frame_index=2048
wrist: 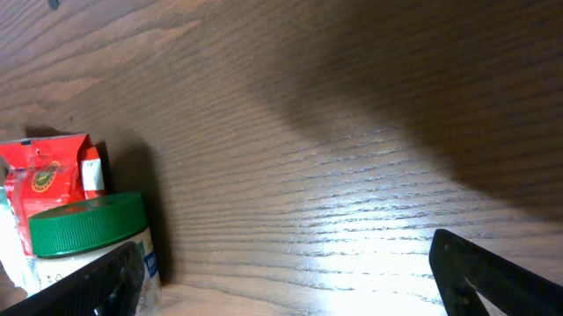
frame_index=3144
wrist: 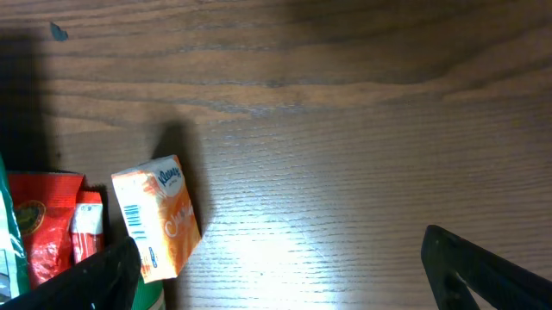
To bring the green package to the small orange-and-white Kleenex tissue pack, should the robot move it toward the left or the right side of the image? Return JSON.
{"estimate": "right"}
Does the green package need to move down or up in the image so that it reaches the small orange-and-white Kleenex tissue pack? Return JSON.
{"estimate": "up"}
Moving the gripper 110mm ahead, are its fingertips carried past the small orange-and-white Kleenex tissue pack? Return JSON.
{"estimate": true}
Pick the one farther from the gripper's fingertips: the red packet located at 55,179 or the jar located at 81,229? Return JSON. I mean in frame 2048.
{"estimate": "red packet"}
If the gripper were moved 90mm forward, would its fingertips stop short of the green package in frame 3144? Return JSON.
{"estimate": false}
